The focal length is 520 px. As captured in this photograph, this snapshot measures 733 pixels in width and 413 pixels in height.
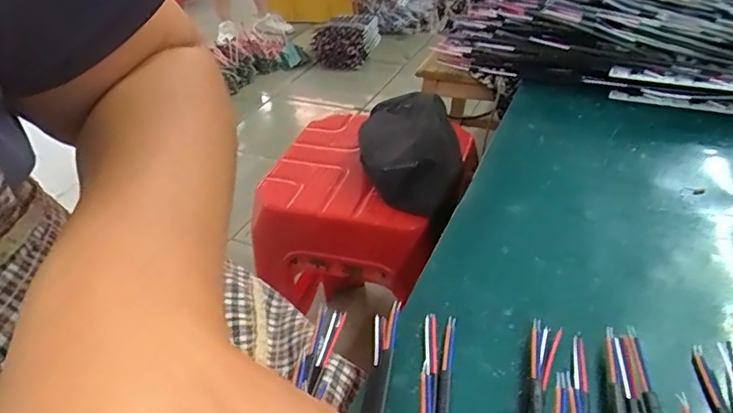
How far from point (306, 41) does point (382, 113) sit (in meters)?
1.709

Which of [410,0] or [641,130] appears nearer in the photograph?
[641,130]

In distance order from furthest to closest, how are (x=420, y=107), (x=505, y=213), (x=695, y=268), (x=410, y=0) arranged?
(x=410, y=0) > (x=420, y=107) > (x=505, y=213) > (x=695, y=268)

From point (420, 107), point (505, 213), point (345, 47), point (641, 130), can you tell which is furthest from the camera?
point (345, 47)

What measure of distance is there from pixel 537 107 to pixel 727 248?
0.177m

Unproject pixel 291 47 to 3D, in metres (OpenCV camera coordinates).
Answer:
(-0.341, -0.723, 2.358)

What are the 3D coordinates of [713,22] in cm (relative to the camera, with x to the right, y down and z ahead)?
(23.7, -12.6, 35.4)

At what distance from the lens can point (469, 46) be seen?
102.1cm

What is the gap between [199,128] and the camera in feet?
0.827

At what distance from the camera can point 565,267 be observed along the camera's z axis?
25.3cm

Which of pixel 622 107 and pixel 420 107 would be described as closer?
pixel 622 107

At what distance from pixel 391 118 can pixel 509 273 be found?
0.549m

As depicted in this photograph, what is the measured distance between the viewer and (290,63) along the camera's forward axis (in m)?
2.303

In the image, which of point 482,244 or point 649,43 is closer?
point 482,244

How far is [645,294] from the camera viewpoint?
237mm

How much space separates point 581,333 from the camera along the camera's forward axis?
0.713 feet

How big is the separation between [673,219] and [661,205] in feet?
0.041

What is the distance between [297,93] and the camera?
211.7cm

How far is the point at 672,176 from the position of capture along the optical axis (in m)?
0.302

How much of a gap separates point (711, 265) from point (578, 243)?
0.059 m

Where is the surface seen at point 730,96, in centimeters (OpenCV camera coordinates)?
(24.4, -7.4, 34.7)

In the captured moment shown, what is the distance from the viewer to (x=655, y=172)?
1.011 feet
